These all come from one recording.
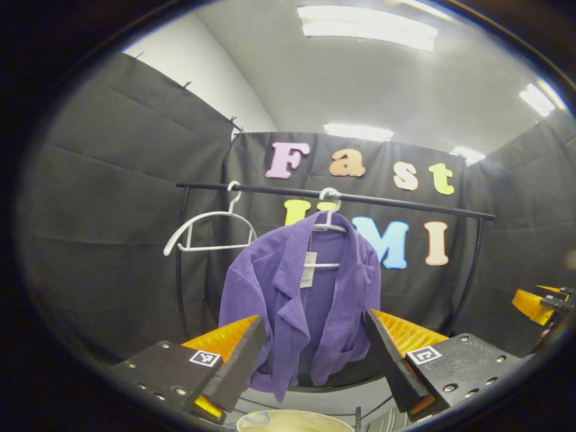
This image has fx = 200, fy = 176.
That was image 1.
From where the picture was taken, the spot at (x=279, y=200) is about 1182mm away.
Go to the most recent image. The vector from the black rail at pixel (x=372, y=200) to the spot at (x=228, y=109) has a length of 1987mm.
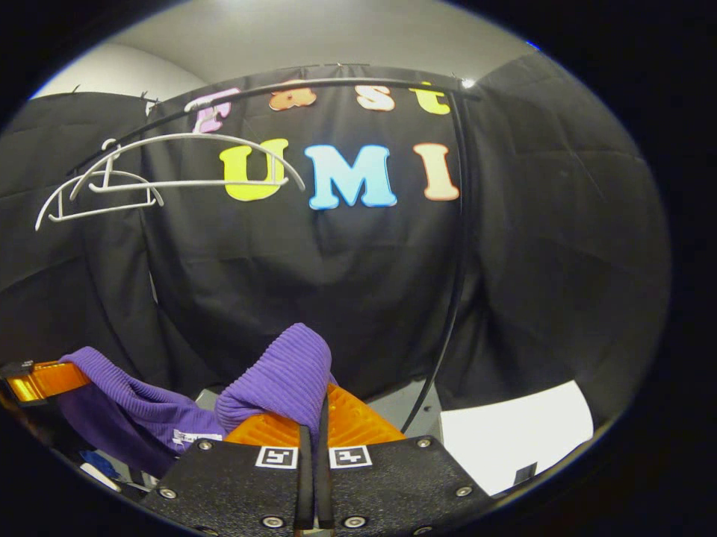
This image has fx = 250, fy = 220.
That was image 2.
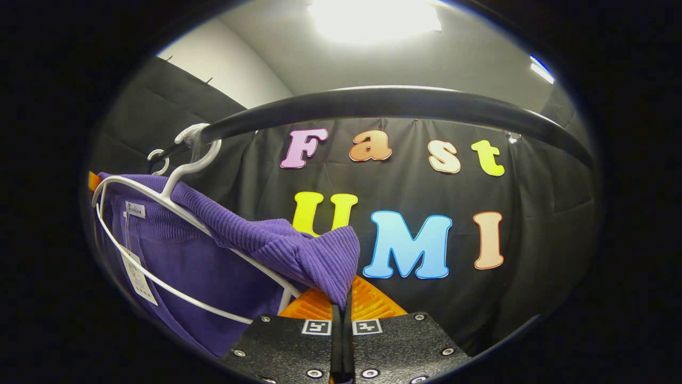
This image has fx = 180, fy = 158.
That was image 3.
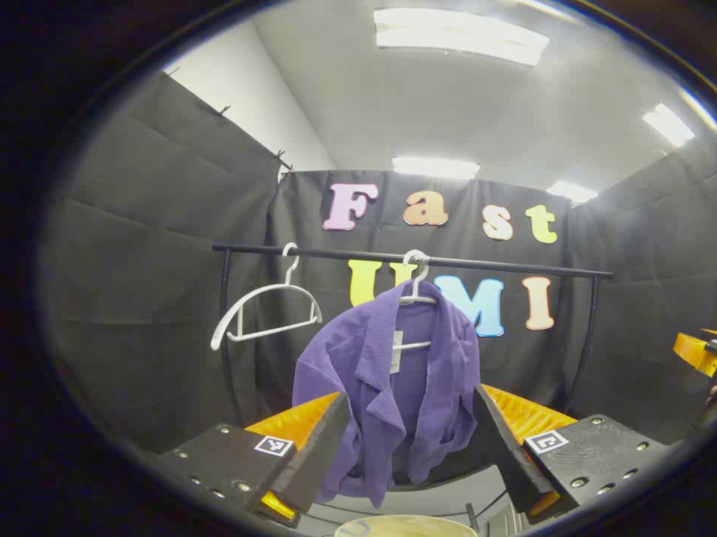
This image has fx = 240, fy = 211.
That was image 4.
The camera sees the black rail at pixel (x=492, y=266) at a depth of 399mm.
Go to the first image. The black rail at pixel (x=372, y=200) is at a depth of 410mm.
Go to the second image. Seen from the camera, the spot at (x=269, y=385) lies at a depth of 97mm.
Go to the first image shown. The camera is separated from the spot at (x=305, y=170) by 1198mm.
